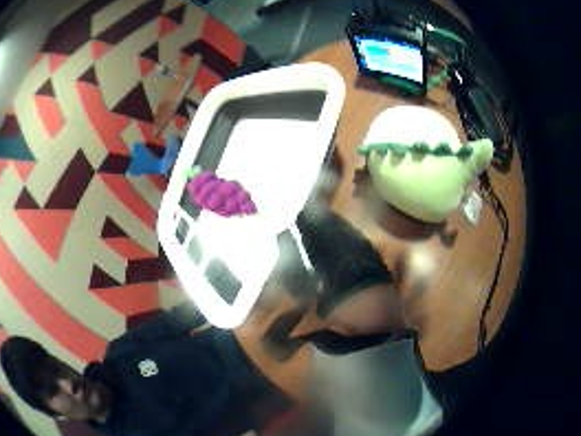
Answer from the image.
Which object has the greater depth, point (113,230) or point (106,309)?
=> Point (113,230)
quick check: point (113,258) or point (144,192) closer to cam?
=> Point (113,258)
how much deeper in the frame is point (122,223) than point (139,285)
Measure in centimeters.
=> Around 16.1 centimeters
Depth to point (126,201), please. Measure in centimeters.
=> Around 128.2 centimeters
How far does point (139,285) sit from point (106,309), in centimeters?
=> Around 36.6 centimeters
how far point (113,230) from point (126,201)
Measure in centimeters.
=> Around 43.6 centimeters
